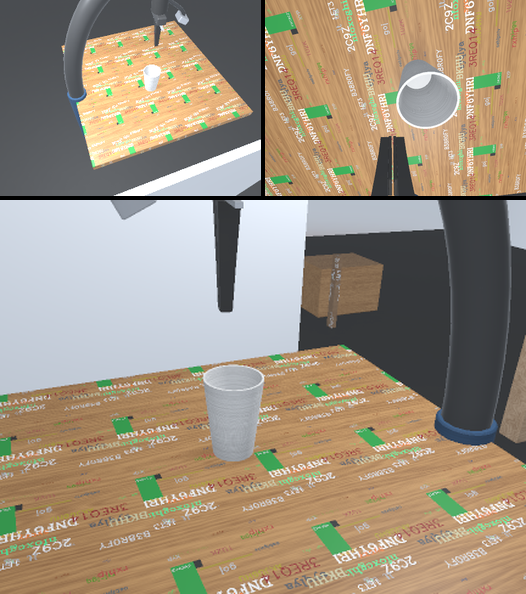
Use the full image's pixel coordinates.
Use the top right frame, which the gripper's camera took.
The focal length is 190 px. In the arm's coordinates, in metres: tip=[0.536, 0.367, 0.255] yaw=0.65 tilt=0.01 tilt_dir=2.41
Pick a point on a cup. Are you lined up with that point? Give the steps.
Cup: pixel (426, 95)
Spot straight below the gripper: (392, 64)
Offset right in the image ≈ 0.058 m
Offset up in the image ≈ -0.046 m
Image right, in the arm's axes = (cos(yaw), sin(yaw)) = (cos(0.65), sin(0.65)) = (0.796, 0.605)
Image up, in the arm's axes = (-sin(yaw), cos(yaw)) = (-0.605, 0.796)
Move = offset right * image right + offset up * image up = 0.058 * (0.796, 0.605) + (-0.046) * (-0.605, 0.796) = (0.074, -0.002) m
New position = tip + move = (0.536, 0.367) + (0.074, -0.002) = (0.610, 0.365) m
Length of the move = sqrt(0.074^2 + (-0.002)^2) = 0.074 m
Lined up (within 0.02 m)? 0.074 >= 0.02, so no
